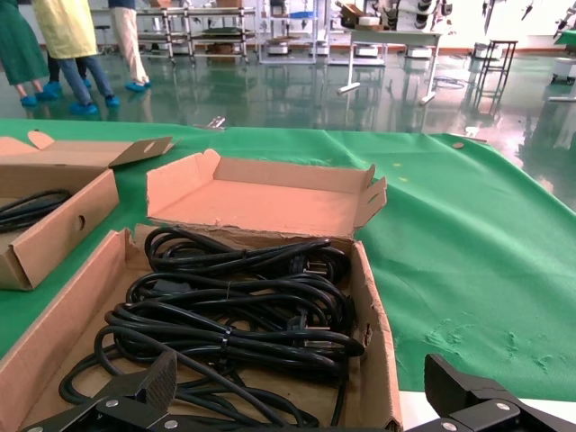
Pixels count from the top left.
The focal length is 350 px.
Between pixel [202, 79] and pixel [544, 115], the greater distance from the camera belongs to pixel [202, 79].
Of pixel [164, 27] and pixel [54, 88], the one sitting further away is pixel [164, 27].
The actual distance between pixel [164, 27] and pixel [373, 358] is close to 5.80 metres.
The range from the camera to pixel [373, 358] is 0.22 metres.
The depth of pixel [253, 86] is 3.78 metres.
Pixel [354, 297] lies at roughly 0.30 metres from the camera.
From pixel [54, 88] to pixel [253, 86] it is 2.01 metres.
